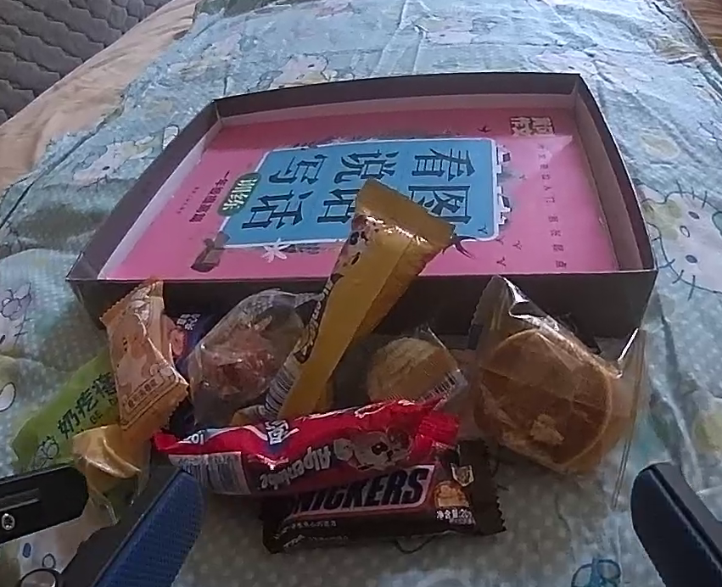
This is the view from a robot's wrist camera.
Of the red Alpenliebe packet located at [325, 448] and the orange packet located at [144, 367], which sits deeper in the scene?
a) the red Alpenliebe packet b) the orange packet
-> b
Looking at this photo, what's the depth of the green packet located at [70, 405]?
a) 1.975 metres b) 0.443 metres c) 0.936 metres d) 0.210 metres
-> d
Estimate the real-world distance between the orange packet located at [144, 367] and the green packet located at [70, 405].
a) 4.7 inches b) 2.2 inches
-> b
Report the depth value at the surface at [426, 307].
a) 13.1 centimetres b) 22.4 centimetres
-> b
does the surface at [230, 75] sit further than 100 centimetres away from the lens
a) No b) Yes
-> a
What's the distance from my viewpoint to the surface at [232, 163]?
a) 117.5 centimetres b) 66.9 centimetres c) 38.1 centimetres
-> c
